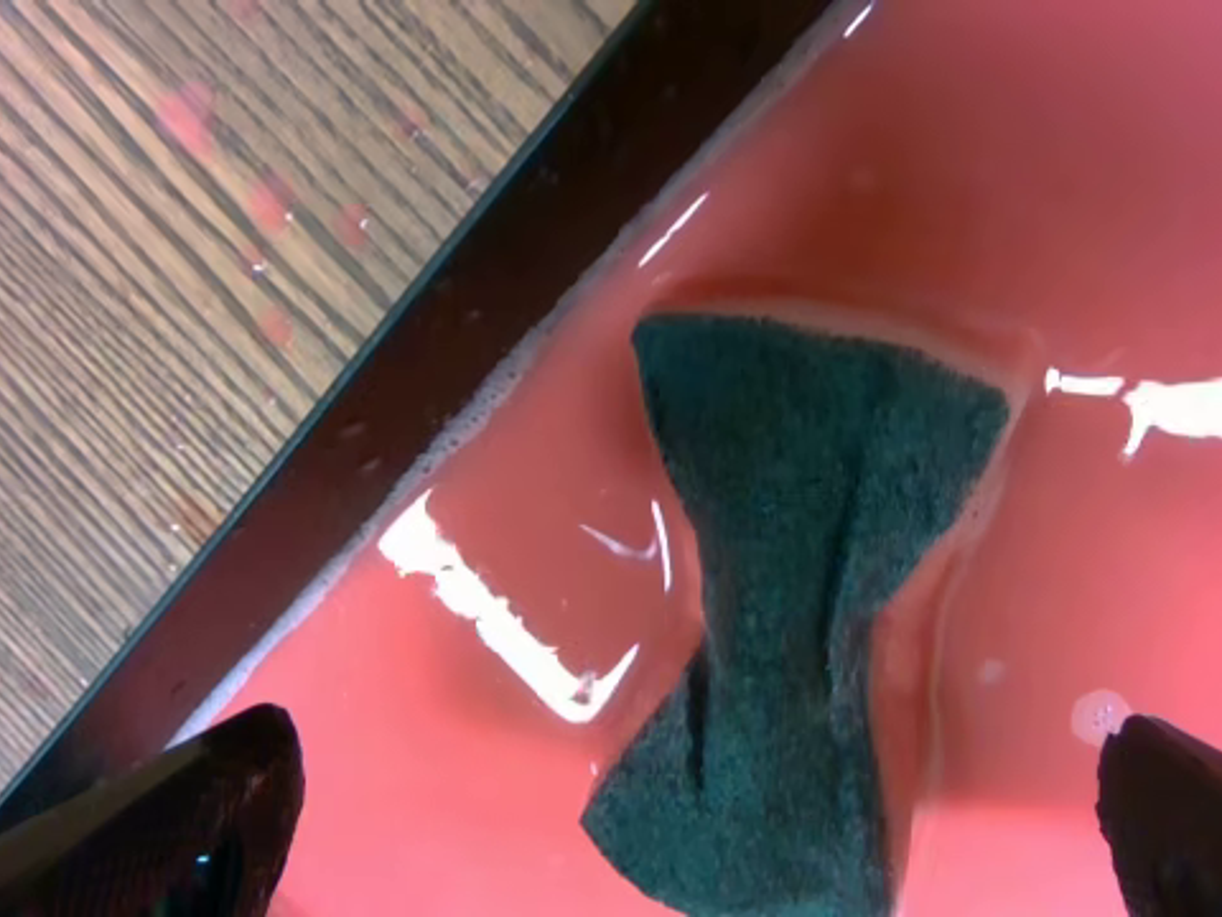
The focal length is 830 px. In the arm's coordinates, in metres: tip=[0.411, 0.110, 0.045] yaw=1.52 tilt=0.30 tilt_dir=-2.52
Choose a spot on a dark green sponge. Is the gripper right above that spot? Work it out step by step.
Dark green sponge: at (815, 599)
Spot straight below the gripper: (719, 683)
Error right in the picture ≈ 0.012 m
Error up in the picture ≈ 0.013 m
Picture right, in the arm's axes = (cos(yaw), sin(yaw)) = (cos(1.52), sin(1.52)) = (0.051, 0.999)
Picture up, in the arm's axes = (-sin(yaw), cos(yaw)) = (-0.999, 0.051)
Move = error right × picture right + error up × picture up = 0.012 × (0.051, 0.999) + 0.013 × (-0.999, 0.051) = (-0.012, 0.013) m
Goal = tip + move = (0.411, 0.110) + (-0.012, 0.013) = (0.399, 0.123) m
Distance to move = √((-0.012)² + 0.013²) = 0.018 m
Lined up (within 0.02 m)? 0.018 < 0.02, so yes
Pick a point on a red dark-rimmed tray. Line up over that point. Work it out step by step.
Red dark-rimmed tray: at (1210, 230)
Spot straight below the gripper: (719, 683)
Error right in the picture ≈ 0.062 m
Error up in the picture ≈ 0.060 m
Picture right, in the arm's axes = (cos(yaw), sin(yaw)) = (cos(1.52), sin(1.52)) = (0.051, 0.999)
Picture up, in the arm's axes = (-sin(yaw), cos(yaw)) = (-0.999, 0.051)
Move = error right × picture right + error up × picture up = 0.062 × (0.051, 0.999) + 0.060 × (-0.999, 0.051) = (-0.057, 0.065) m
Goal = tip + move = (0.411, 0.110) + (-0.057, 0.065) = (0.354, 0.175) m
Distance to move = √((-0.057)² + 0.065²) = 0.086 m
Lined up to begin with (within 0.02 m)? 0.086 ≥ 0.02, so no
